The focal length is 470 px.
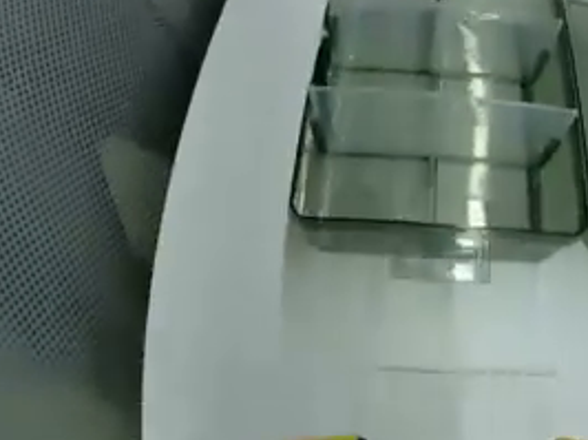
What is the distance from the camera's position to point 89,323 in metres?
0.222

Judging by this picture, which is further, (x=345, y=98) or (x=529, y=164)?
(x=529, y=164)

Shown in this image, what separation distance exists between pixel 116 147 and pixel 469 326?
0.712 ft

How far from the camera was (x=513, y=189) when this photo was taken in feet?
0.679

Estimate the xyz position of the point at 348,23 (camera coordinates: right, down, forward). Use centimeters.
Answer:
(2.1, -9.2, 20.7)

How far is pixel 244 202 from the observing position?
231 millimetres

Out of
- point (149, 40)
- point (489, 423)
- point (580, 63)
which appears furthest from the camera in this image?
point (149, 40)

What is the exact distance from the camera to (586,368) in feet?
0.568

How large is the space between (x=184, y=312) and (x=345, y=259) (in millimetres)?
82

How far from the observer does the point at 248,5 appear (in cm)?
28.0

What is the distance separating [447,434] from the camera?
178mm

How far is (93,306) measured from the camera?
0.228 m

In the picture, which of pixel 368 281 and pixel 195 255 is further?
pixel 195 255

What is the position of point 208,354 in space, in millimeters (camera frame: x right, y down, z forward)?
(-42, 60, 209)

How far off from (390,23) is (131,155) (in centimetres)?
16.5

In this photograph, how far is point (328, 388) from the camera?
19.5cm

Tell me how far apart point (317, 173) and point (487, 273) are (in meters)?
0.094

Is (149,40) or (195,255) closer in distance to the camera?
(195,255)

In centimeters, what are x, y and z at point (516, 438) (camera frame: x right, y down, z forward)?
(9.0, 9.7, 17.0)

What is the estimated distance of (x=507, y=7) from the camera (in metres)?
0.231

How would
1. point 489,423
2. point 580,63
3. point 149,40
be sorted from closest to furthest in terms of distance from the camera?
point 489,423
point 580,63
point 149,40

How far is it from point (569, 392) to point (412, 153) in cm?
13.7

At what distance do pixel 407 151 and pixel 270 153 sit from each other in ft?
0.227
